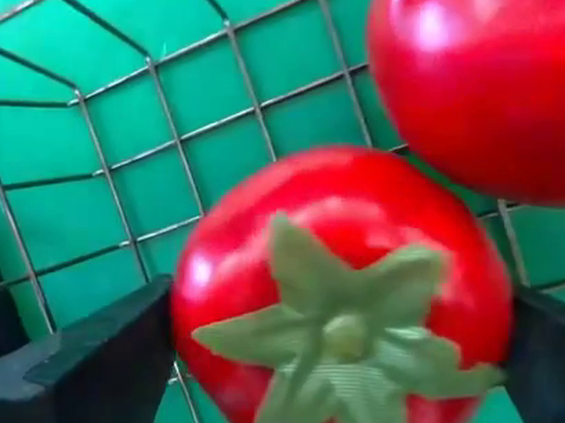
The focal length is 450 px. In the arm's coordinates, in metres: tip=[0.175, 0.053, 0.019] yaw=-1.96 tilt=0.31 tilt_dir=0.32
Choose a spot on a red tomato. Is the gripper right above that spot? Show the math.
Red tomato: at (344, 295)
Where the gripper would land: (332, 293)
Offset right in the image ≈ 0.005 m
Offset up in the image ≈ 0.009 m
Image right, in the arm's axes = (cos(yaw), sin(yaw)) = (cos(-1.96), sin(-1.96)) = (-0.379, -0.925)
Image up, in the arm's axes = (-sin(yaw), cos(yaw)) = (0.925, -0.379)
Move = offset right × image right + offset up × image up = 0.005 × (-0.379, -0.925) + 0.009 × (0.925, -0.379) = (0.006, -0.008) m
Target = tip + move = (0.175, 0.053) + (0.006, -0.008) = (0.181, 0.045) m
Distance to move = √(0.006² + (-0.008)²) = 0.010 m
Lined up (within 0.02 m)? 0.010 < 0.02, so yes
